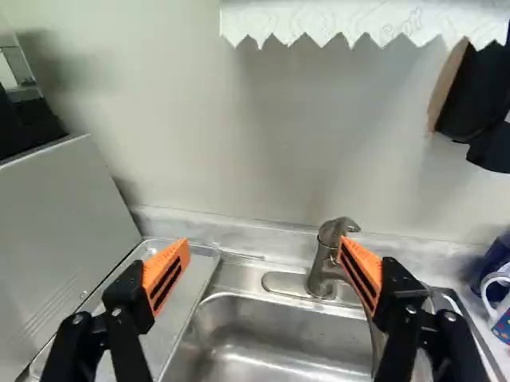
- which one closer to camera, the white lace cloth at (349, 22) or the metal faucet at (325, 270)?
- The white lace cloth.
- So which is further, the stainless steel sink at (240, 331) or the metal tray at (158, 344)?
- The stainless steel sink.
